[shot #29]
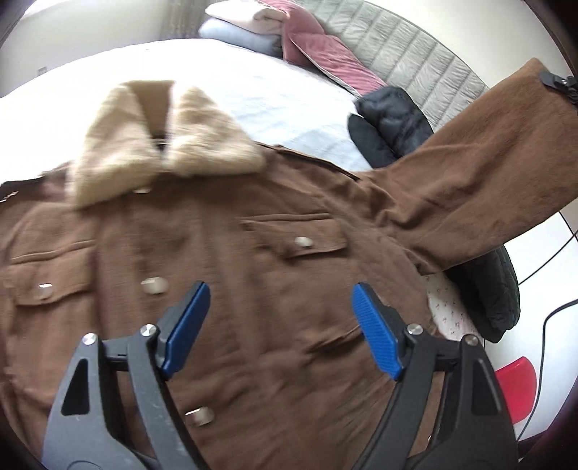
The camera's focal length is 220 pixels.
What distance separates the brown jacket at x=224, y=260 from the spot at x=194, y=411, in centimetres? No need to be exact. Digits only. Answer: 14
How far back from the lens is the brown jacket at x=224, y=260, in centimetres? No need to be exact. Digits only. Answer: 20
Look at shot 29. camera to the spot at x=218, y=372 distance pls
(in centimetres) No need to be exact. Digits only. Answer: 15
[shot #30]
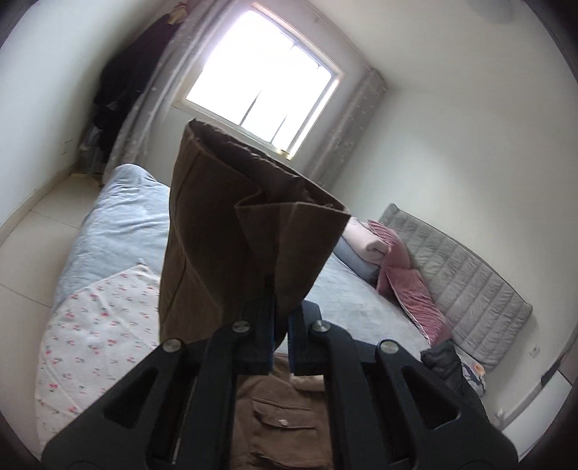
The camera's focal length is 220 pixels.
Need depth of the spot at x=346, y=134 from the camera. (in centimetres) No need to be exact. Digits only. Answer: 252
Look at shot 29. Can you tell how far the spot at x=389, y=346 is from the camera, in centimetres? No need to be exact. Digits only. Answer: 7
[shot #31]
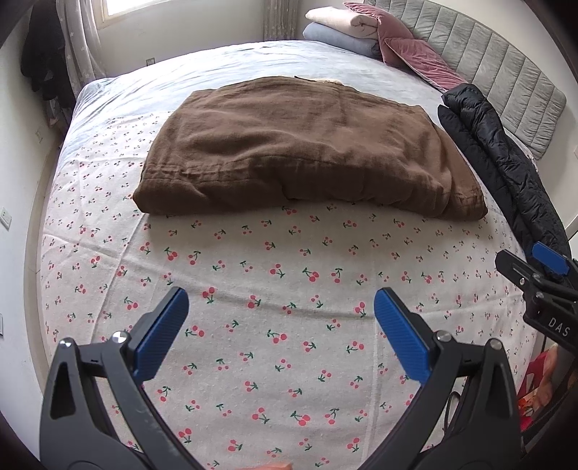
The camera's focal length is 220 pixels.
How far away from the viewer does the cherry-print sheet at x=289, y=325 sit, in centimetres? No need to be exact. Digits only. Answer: 19
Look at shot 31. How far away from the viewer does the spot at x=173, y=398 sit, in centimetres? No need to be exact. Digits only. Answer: 14
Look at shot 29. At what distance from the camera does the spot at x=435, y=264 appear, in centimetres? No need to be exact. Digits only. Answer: 31
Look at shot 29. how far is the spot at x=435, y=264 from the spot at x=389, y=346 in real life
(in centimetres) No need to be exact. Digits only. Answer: 33
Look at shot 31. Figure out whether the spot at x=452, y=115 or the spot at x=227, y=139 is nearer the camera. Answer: spot at x=227, y=139
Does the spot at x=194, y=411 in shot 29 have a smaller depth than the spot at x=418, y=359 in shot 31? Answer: No.
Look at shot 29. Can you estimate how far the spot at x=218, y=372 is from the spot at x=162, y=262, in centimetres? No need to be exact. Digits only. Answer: 10
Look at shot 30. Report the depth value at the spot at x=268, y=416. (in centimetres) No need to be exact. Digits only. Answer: 29
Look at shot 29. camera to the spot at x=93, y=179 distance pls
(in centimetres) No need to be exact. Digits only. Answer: 16
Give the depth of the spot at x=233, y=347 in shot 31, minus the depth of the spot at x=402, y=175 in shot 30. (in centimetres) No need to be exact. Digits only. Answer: -190
